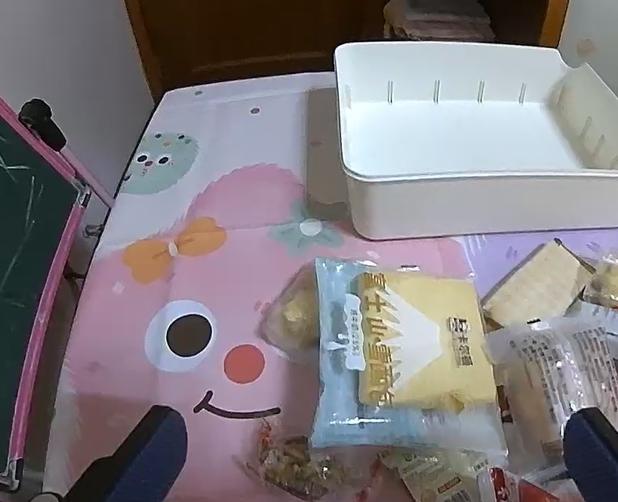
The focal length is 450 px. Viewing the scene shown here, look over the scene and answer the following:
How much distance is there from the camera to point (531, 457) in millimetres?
247

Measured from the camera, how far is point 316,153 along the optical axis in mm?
502

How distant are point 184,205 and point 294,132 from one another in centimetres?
16.0

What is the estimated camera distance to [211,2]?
4.686 ft

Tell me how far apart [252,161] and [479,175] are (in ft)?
0.870

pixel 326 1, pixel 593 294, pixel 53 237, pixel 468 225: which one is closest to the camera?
pixel 593 294

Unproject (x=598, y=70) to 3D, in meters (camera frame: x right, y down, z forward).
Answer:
(0.735, -0.496, 0.927)

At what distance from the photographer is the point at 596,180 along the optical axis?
13.01 inches

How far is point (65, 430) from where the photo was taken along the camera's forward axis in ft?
1.067

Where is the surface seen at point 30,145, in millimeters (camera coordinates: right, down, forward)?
(-457, -176, 613)

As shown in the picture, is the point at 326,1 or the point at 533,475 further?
the point at 326,1

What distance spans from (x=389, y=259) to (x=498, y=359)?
0.472 ft

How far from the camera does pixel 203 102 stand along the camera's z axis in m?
0.603

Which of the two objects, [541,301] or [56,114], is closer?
[541,301]

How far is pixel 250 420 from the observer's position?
31.9cm

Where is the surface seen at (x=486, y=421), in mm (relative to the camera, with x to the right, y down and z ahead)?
(115, 112, 262)

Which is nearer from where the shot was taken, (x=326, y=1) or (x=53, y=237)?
(x=53, y=237)

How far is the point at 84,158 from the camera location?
48.64 inches

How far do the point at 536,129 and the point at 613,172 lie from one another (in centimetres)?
20.1

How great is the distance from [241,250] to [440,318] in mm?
202

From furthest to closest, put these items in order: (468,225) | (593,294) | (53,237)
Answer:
(53,237) → (468,225) → (593,294)

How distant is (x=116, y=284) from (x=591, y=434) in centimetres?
42.3

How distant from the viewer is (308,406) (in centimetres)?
32.1
